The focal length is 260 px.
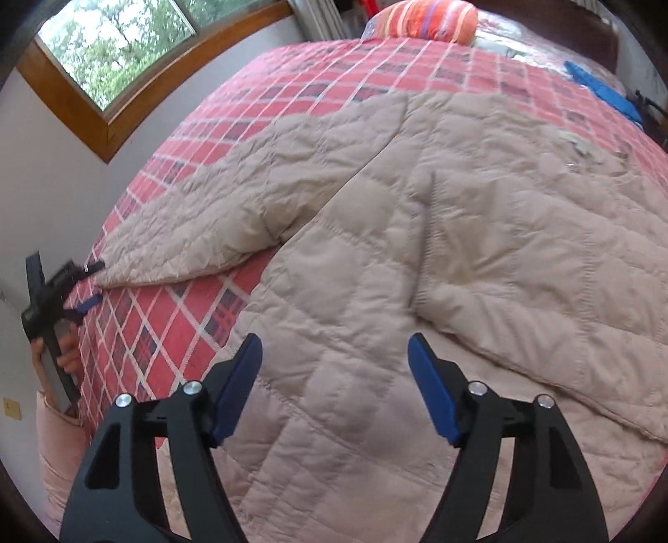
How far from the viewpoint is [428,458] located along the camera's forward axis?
11.7cm

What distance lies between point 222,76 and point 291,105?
1.237 m

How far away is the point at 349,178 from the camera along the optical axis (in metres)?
0.204

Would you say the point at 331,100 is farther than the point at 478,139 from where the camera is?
Yes

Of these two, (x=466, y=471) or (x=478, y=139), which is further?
(x=478, y=139)

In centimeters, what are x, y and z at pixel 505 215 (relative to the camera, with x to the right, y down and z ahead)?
(12.4, -4.2, 15.4)

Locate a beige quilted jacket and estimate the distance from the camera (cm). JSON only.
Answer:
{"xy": [479, 217], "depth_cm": 15.0}

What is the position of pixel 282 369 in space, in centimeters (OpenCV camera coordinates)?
(-3.5, 6.3, 16.0)

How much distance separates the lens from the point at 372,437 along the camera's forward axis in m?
0.132

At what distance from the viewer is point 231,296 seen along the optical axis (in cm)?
21.3

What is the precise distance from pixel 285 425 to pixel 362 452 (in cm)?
5.3

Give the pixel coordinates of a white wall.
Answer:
(37, 176)

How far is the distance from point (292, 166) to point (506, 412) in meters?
0.237

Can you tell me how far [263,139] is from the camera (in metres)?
0.266

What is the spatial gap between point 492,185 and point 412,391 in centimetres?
15.3

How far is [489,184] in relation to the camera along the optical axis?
0.156m

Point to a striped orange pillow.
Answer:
(425, 18)

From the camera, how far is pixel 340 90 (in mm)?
292

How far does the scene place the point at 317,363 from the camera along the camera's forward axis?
0.157 meters

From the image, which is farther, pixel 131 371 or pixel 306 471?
pixel 131 371
